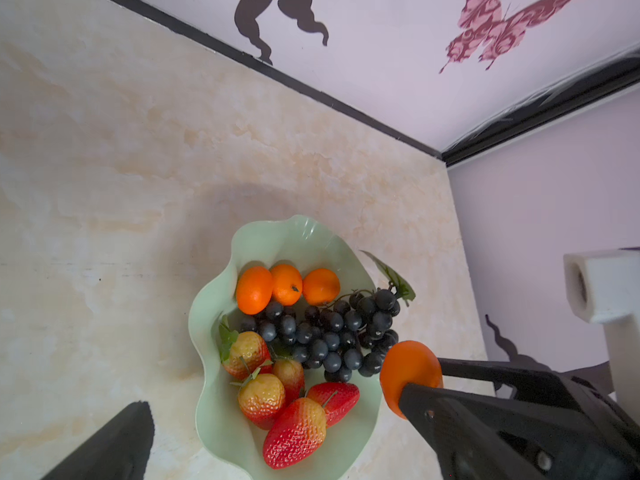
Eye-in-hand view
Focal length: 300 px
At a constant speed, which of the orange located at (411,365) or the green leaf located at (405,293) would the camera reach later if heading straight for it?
the green leaf
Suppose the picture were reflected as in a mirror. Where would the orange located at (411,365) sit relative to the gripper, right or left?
left
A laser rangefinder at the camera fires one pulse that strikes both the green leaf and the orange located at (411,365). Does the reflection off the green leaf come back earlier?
no
